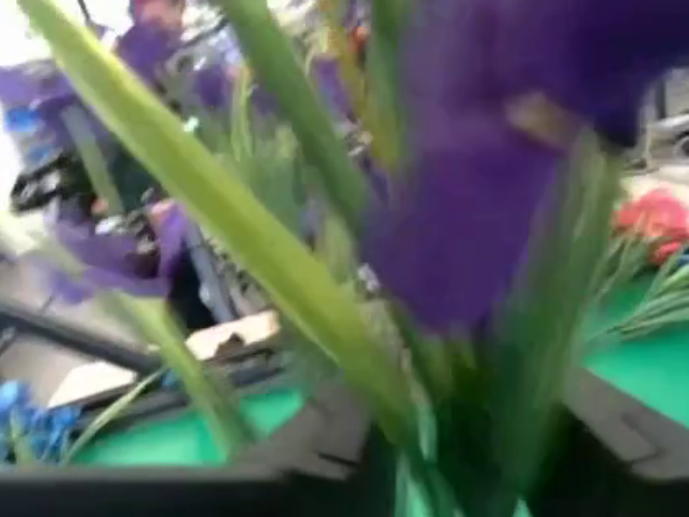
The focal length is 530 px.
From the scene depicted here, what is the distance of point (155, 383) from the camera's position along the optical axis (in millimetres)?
531

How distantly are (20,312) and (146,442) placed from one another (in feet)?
0.533

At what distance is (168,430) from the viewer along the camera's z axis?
0.535 meters

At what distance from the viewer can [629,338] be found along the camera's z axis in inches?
18.08

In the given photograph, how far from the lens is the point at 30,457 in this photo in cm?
47.9

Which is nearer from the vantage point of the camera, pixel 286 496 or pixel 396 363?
pixel 286 496

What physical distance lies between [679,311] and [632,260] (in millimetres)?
107

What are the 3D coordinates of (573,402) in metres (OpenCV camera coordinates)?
(0.031, 0.020, 0.070)

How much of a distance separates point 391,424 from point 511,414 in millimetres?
16

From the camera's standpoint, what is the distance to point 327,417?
69mm

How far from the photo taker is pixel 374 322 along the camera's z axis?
0.069 meters

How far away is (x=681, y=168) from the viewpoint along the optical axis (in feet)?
10.625

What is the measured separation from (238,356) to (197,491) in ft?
1.817

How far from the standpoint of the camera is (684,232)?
0.544 metres

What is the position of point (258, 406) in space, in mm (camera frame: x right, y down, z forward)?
(-84, 146, 535)

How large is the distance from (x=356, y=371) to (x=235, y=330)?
0.597m

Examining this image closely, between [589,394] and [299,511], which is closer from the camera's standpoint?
[299,511]

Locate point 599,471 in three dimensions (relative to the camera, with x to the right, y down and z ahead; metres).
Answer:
(0.031, 0.026, 0.061)

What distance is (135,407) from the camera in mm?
543
